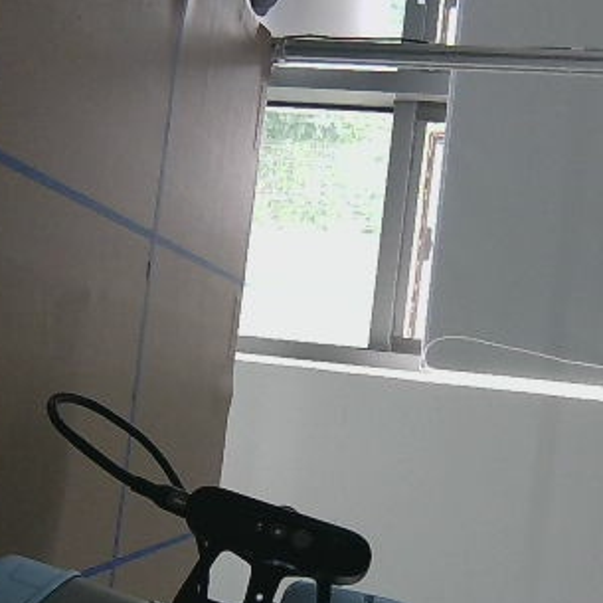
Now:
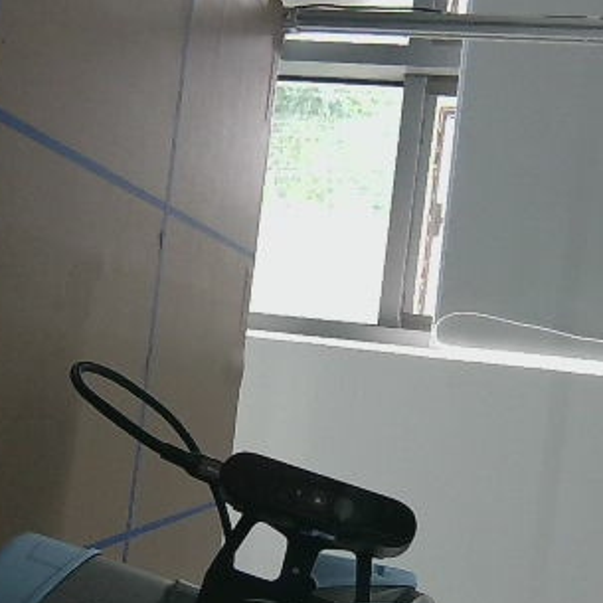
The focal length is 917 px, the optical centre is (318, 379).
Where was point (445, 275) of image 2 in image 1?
[435, 299]
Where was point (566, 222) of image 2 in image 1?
[554, 247]
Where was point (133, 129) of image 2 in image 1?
[120, 160]
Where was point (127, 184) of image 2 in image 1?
[114, 215]
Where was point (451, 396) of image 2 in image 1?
[441, 420]
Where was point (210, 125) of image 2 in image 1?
[198, 155]
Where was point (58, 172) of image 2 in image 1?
[45, 205]
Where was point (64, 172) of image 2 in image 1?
[51, 204]
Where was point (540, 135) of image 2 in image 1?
[528, 161]
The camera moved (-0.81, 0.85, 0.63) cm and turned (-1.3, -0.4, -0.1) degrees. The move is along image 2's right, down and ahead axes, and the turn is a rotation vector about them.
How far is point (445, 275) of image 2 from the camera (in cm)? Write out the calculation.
Same point in image 1: (435, 299)
Lens distortion: small
Without the rotation = (435, 299) rotated by (1.3, 0.4, 0.1) degrees = (442, 278)
Shift in x = 442 - 445 = -3 px, too small to triangulate
Estimated depth ≈ 249.1 cm
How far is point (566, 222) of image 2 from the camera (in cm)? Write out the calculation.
Same point in image 1: (554, 247)
Lens distortion: small
Without the rotation = (554, 247) rotated by (1.3, 0.4, 0.1) degrees = (562, 226)
Shift in x = 562 - 566 = -4 px, too small to triangulate
Estimated depth ≈ 241.0 cm
